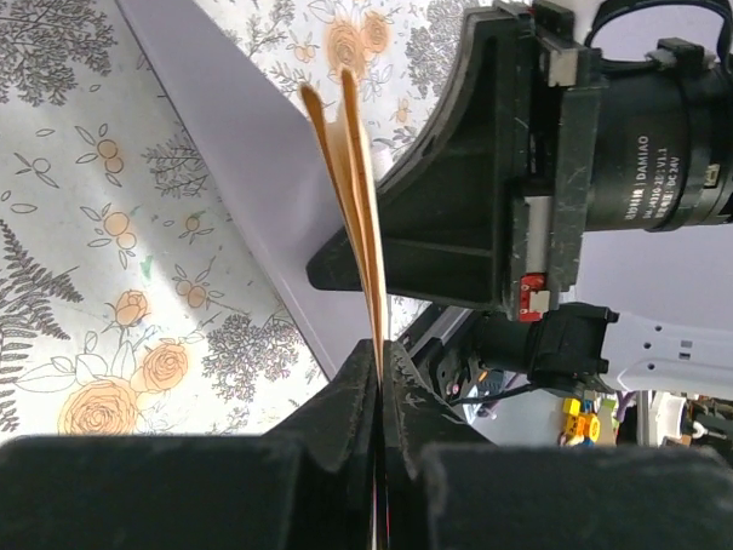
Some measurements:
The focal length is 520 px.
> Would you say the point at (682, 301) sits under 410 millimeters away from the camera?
No.
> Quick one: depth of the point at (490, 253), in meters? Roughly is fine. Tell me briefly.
The distance between the lens and the point at (490, 253) is 0.19 meters.
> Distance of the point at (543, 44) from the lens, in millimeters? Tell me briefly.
Seen from the camera, the point at (543, 44) lies at a depth of 144 millimeters.
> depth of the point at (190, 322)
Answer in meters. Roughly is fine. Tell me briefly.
In camera coordinates, the point at (190, 322) has a depth of 0.30 meters.
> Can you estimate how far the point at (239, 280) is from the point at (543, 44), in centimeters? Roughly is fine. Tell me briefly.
From the point at (543, 44) to the point at (239, 280) it is 23 centimeters.
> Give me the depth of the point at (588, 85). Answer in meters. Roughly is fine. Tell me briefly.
The camera sees the point at (588, 85) at a depth of 0.14 meters.
